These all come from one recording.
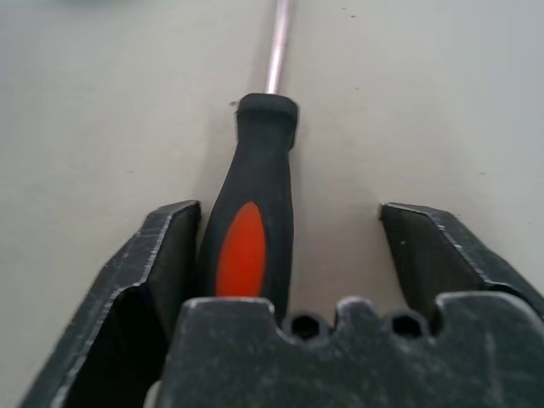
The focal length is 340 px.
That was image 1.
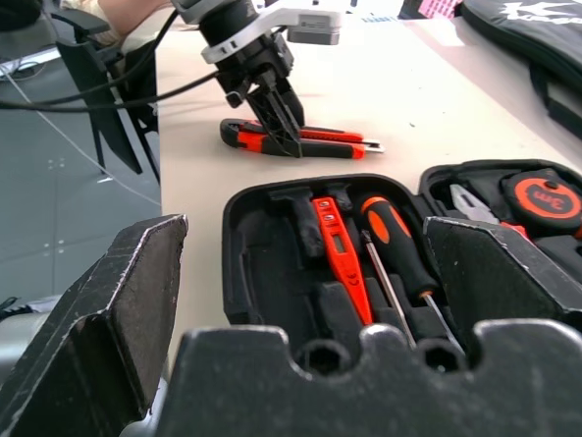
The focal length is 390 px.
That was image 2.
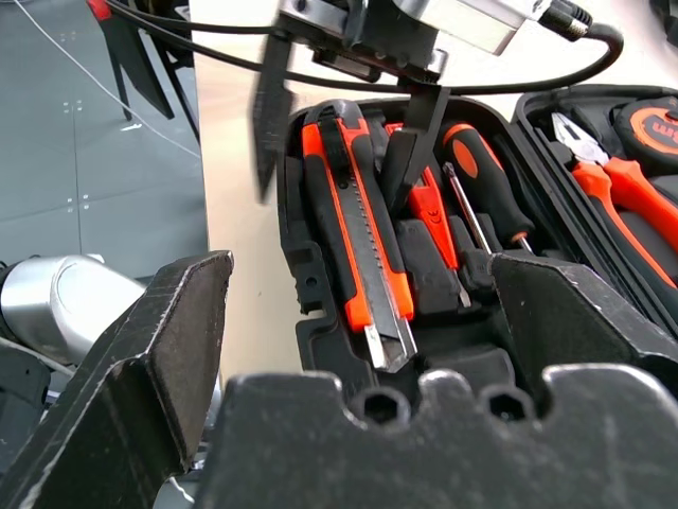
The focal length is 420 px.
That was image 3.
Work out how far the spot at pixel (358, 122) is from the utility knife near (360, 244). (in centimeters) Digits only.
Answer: 7.8
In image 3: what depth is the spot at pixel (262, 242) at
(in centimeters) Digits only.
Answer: 23.1
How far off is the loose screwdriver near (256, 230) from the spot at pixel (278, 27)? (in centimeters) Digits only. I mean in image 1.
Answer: 9.9
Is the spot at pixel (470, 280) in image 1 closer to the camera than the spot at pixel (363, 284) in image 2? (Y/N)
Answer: Y.
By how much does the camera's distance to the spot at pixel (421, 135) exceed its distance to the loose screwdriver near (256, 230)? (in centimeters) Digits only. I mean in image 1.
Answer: 3.7
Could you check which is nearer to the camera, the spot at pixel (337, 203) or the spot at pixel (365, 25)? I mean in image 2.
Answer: spot at pixel (337, 203)
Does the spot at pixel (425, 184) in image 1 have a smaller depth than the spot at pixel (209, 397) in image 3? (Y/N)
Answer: N.
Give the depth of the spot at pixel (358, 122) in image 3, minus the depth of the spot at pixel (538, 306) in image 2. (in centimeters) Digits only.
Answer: 17.4
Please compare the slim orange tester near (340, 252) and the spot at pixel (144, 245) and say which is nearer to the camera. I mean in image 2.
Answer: spot at pixel (144, 245)
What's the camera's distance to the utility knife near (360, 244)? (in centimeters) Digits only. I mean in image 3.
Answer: 19.9
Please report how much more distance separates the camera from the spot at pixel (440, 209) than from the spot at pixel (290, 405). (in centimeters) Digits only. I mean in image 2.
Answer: 24.2
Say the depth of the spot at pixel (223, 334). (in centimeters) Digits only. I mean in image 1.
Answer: 5.3
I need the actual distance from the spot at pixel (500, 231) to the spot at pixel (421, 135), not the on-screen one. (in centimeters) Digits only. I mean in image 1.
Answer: 4.0
